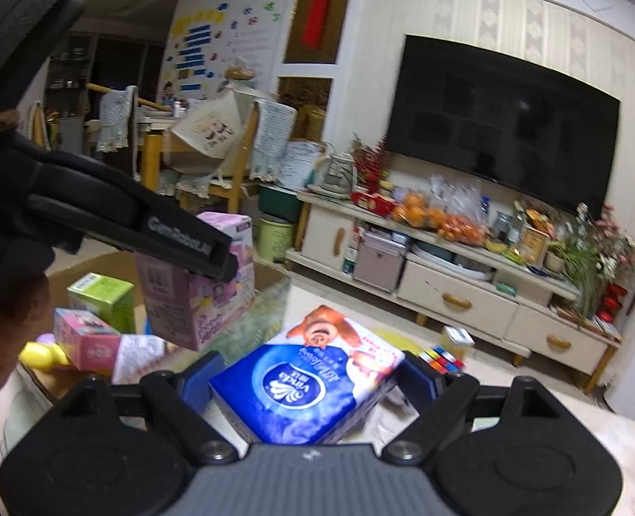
I'd like the distance from the camera to point (179, 428). In m, please. No need to be exact. Digits only.
=> 0.06
I want the one farther from the camera, point (402, 409) or point (489, 161).
=> point (489, 161)
What's the depth of point (538, 123) in this frame? In m, please. No need to be exact. Digits only.
=> 1.05
